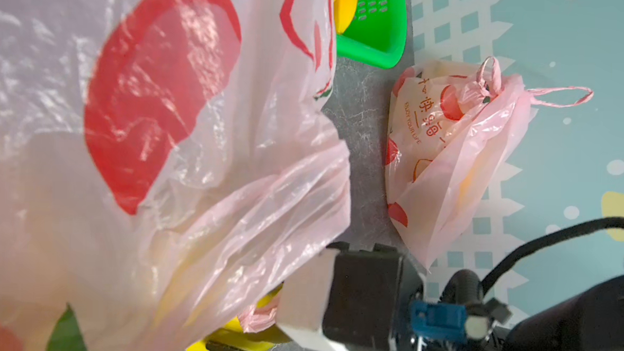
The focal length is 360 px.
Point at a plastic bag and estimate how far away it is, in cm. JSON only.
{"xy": [461, 112], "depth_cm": 48.2}
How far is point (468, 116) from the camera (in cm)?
47.8
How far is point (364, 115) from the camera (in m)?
0.523
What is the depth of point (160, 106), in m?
0.084
